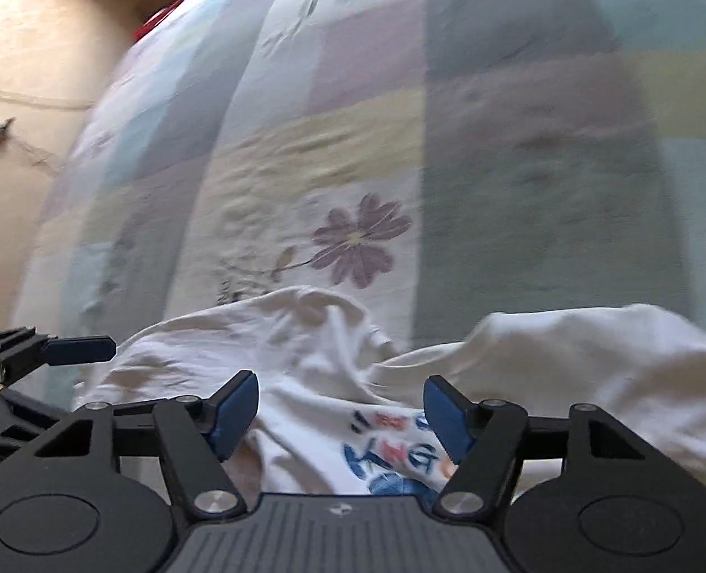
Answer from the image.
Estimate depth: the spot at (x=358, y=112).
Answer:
about 49.0 centimeters
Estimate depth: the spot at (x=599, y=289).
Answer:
about 28.9 centimeters
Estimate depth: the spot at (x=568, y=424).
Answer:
about 8.0 centimeters
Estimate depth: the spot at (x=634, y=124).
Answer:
about 31.1 centimeters
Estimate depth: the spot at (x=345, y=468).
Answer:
about 30.1 centimeters
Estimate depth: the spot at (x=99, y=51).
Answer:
about 177.9 centimeters
